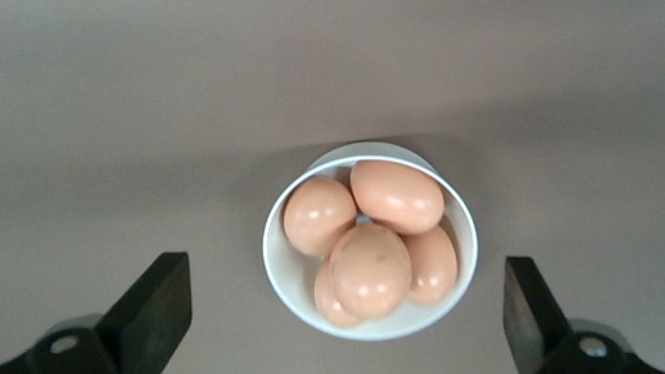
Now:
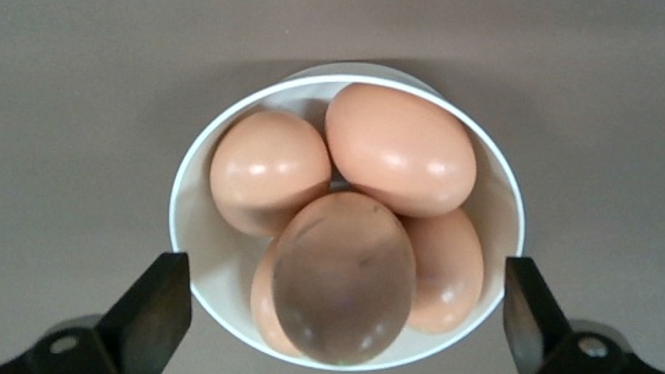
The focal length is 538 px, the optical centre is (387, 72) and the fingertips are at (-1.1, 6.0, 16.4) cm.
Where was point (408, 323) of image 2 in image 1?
[411, 300]
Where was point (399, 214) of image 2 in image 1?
[400, 233]
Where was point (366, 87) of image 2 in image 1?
[373, 159]
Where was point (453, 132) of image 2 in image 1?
[427, 182]
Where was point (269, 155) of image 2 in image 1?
[319, 205]
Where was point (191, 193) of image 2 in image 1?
[274, 233]
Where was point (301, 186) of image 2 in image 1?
[340, 222]
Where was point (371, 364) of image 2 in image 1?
[392, 331]
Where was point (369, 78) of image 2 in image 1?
[374, 157]
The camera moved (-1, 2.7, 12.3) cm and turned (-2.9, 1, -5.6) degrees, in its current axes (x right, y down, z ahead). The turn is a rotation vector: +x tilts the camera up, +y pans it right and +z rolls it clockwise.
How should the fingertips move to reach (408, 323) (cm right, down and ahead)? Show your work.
In image 1: (411, 300)
Lens distortion: small
Without the rotation = (411, 300) rotated by (2.9, -1, 5.6) degrees = (381, 269)
Parallax in y = 269 − 323 = -54 px
Pixels from centre = 269 − 72 = 197 px
Depth = (focal length × move down − pixels from centre × move ahead) / parallax = (538 × 2.7 − 197 × 12.3) / (-54) = (1452.6 − 2423.1) / (-54) = -970.5 / (-54) = 18.0 cm
Right of the camera = (x − centre x) × depth / focal length = (408 − 387) × 18.0 / 538 = 0.7 cm
Down from the camera = (y − centre y) × depth / focal length = (323 − 72) × 18.0 / 538 = 8.4 cm
Offset = (right, down, depth) − fingertips = (0.7, 8.4, 18.0) − (-1.1, 6.0, 16.4) = (1.8, 2.4, 1.6) cm
Would the fingertips close on that exact spot? no
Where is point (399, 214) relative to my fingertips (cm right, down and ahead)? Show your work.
In image 1: (400, 233)
Lens distortion: small
Without the rotation = (400, 233) rotated by (2.9, -1, 5.6) degrees = (376, 204)
Parallax in x = 376 − 399 = -23 px
Pixels from centre = 376 − 387 = -11 px
Depth = (focal length × move right − pixels from centre × move ahead) / parallax = (538 × (-1) − (-11) × 12.3) / (-23) = (-538 − (-135.3)) / (-23) = -402.7 / (-23) = 17.5 cm
Right of the camera = (x − centre x) × depth / focal length = (399 − 387) × 17.5 / 538 = 0.4 cm
Down from the camera = (y − centre y) × depth / focal length = (214 − 72) × 17.5 / 538 = 4.6 cm
Offset = (right, down, depth) − fingertips = (0.4, 4.6, 17.5) − (-1.1, 6.0, 16.4) = (1.5, -1.4, 1.1) cm
Would the fingertips close on that exact spot? maybe
